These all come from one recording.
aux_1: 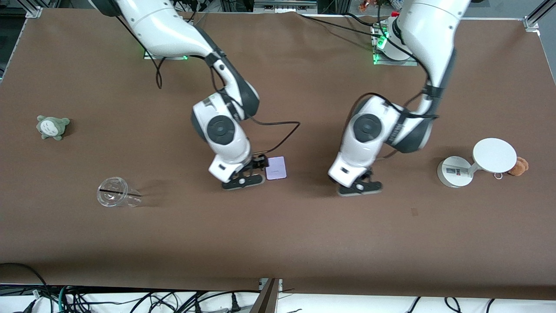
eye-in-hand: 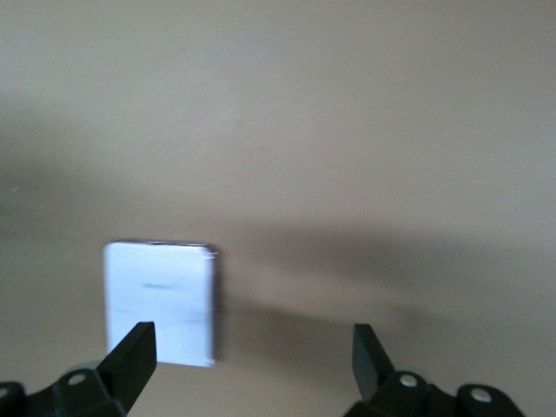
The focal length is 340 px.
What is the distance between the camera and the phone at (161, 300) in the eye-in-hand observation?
approx. 228 mm
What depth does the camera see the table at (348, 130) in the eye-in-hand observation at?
approx. 222 mm
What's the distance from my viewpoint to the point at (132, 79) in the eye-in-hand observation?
approx. 230 mm
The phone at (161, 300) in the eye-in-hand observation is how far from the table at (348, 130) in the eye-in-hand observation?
approx. 170 mm
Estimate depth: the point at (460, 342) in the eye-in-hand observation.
approx. 231 mm
